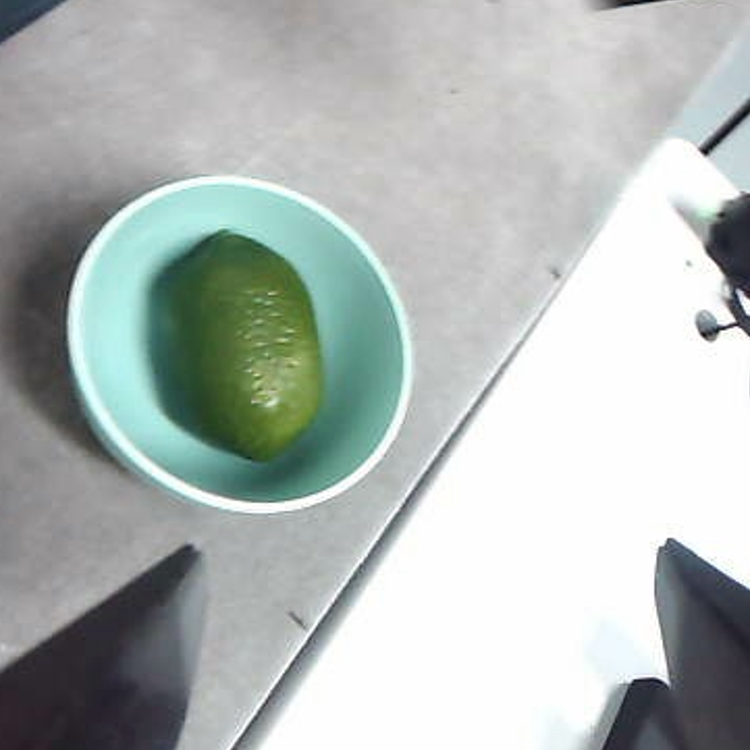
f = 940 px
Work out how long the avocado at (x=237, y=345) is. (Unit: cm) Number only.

8.2

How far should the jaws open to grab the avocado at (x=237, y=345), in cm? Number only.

4.8

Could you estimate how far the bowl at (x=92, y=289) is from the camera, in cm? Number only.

31.6

